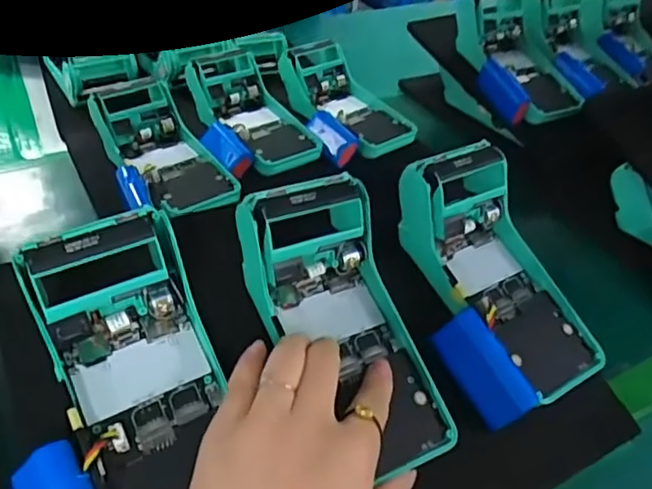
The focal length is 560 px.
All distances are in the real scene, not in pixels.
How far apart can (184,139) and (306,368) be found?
14.70 inches

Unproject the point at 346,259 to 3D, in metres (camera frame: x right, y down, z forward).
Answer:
(0.013, 0.009, 0.345)

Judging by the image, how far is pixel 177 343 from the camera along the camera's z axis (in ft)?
1.04

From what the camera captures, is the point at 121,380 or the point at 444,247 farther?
the point at 444,247

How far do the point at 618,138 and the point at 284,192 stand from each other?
1.157 ft

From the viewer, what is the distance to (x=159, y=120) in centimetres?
57.0

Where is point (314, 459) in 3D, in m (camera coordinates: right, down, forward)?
(-0.005, 0.094, 0.248)

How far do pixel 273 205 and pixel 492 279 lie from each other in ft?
0.57

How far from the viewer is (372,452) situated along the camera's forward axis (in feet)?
0.85

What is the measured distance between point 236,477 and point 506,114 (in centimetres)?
47.8

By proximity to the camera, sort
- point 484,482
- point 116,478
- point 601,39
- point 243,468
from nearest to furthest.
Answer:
1. point 243,468
2. point 116,478
3. point 484,482
4. point 601,39

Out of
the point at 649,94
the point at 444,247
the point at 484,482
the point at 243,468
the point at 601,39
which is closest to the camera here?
the point at 243,468

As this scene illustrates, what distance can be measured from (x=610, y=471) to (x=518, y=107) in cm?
39.8

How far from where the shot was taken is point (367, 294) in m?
0.36

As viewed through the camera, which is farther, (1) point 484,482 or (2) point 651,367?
(2) point 651,367

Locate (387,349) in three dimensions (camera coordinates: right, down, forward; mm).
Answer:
(37, 63, 341)

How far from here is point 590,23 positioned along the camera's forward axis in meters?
0.70

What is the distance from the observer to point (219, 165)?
0.55 m

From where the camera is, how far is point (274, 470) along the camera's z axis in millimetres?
240

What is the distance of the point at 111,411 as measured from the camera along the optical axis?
291 millimetres

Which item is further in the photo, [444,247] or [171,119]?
[171,119]

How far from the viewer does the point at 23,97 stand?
713 millimetres
